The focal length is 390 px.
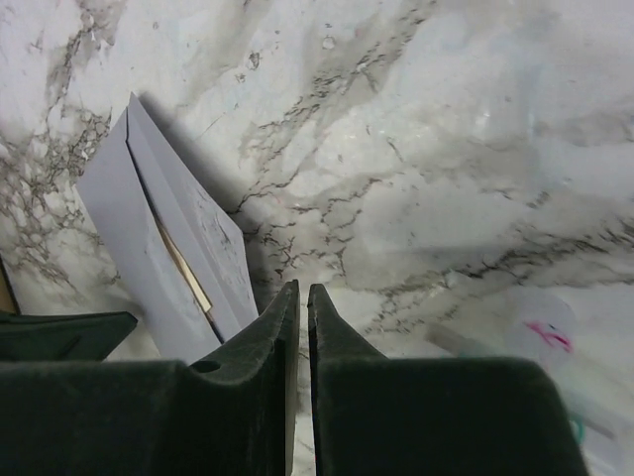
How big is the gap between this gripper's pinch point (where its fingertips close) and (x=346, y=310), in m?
0.051

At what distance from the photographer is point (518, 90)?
0.128 metres

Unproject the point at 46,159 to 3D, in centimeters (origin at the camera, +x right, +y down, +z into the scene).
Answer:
(-23.6, -7.0, 33.1)

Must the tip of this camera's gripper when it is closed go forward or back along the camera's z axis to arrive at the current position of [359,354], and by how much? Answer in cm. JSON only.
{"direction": "back", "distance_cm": 6.9}

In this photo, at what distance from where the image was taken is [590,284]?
0.432ft

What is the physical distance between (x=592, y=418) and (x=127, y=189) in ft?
0.935

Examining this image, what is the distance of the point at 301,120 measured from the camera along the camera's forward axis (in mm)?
178

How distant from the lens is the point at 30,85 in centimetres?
31.1

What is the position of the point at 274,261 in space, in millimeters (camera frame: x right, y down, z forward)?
(-25, 11, 212)

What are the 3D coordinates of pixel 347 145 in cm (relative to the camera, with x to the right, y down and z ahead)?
(1.2, -4.1, 16.9)

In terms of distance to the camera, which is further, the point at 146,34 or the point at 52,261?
the point at 52,261

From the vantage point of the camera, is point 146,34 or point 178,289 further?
point 178,289

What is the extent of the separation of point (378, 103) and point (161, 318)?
0.756 ft

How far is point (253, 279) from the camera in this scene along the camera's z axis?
22.6 cm

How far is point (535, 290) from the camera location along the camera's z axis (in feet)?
0.466

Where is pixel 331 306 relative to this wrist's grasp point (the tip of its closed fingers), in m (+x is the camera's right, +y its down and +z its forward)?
(0.009, 0.001, -0.031)

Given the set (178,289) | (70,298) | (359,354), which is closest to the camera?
(359,354)

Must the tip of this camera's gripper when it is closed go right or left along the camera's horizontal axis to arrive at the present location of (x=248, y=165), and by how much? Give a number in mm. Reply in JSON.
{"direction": "left", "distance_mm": 32}

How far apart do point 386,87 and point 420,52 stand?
0.018m

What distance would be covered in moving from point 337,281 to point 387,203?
0.160 ft

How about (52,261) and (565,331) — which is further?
(52,261)

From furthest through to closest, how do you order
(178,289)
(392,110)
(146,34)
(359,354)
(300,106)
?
(178,289)
(146,34)
(300,106)
(392,110)
(359,354)

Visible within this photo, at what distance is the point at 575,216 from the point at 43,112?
373 millimetres

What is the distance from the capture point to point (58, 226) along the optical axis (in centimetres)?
35.4

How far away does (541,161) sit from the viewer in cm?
13.0

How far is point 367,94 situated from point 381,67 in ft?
0.038

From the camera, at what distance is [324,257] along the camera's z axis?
0.631 ft
